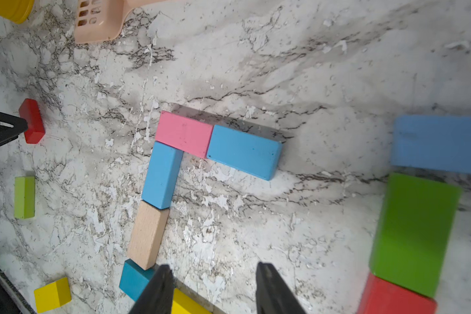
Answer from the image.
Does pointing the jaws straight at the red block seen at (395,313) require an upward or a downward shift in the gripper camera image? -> Down, in the camera frame.
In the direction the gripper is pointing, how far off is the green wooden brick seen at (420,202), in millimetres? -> Roughly 40 mm.
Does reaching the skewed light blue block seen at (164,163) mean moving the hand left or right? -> Easy: left.
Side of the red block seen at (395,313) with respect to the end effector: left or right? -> From what I can see, right.
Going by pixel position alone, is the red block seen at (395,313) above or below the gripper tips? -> In the 2D image, the red block seen at (395,313) is below the gripper tips.
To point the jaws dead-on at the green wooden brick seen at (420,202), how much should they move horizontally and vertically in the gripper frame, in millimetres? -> Move the gripper 120 mm right and 7 mm up.
